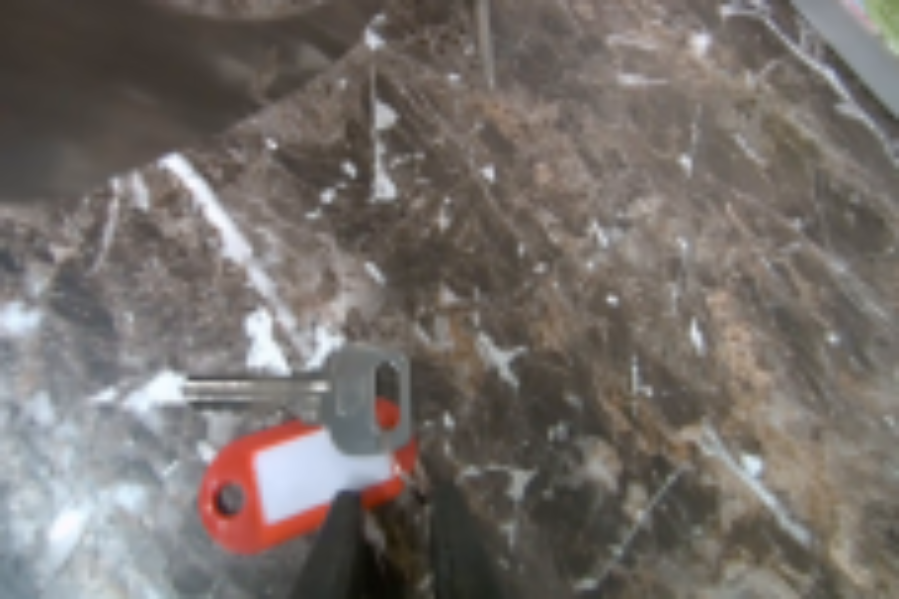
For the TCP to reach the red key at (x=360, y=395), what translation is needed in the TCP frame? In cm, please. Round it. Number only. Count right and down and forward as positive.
(-1, -1, 2)
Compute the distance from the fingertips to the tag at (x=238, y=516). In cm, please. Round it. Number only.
3
